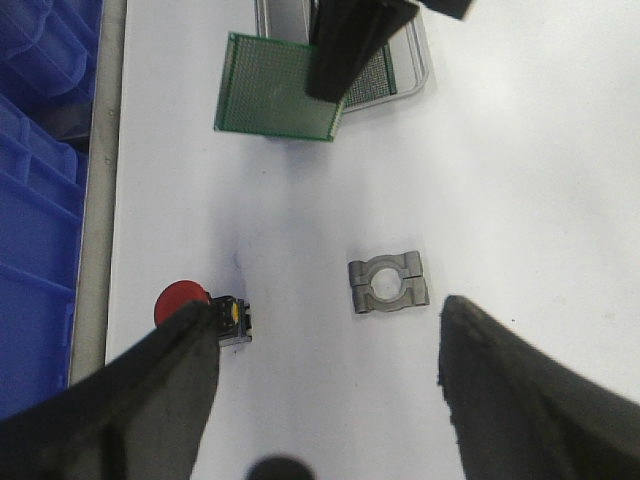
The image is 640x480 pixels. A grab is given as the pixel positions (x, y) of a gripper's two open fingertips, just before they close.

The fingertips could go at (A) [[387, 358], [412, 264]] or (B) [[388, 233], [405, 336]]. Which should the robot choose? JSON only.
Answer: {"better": "B", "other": "finger_hits_object"}

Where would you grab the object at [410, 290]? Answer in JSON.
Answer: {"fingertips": [[380, 243], [397, 328]]}

